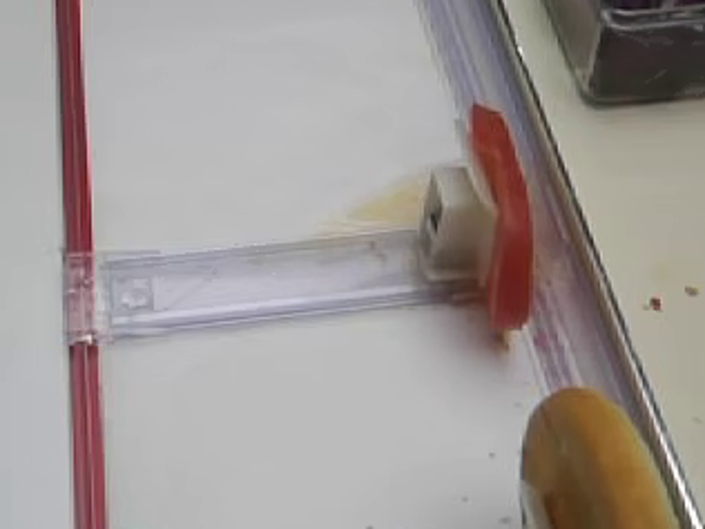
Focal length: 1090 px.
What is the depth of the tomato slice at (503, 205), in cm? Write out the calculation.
Physical size ≈ 7.3 cm
Opposite edges: (494, 110), (515, 326)
Size in the image = √((515 - 494)² + (326 - 110)²) = 217 px
Distance from the camera = focal length × physical size / size in the image = 1090 × 7.3 / 217 = 36.7 cm
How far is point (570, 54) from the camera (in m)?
0.441
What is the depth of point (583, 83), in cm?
43.2
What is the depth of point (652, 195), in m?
0.409
